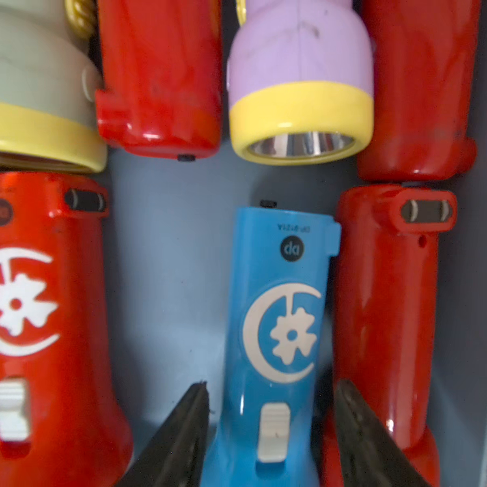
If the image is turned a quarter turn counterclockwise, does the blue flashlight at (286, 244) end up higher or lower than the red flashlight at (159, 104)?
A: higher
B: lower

A: higher

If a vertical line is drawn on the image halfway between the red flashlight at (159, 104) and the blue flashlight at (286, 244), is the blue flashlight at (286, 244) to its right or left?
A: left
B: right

B: right

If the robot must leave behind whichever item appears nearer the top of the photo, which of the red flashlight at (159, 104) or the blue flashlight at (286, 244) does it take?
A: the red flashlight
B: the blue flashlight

B: the blue flashlight

